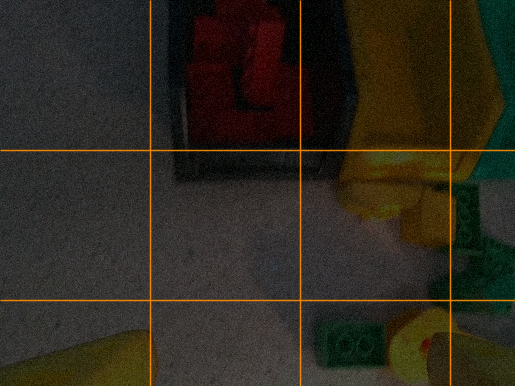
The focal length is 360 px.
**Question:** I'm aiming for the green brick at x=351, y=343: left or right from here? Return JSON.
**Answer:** {"result": "right"}

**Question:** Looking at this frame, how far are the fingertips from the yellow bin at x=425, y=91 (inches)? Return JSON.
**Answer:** {"result_in": 12.6}

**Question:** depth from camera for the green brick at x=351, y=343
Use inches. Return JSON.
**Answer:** {"result_in": 10.1}

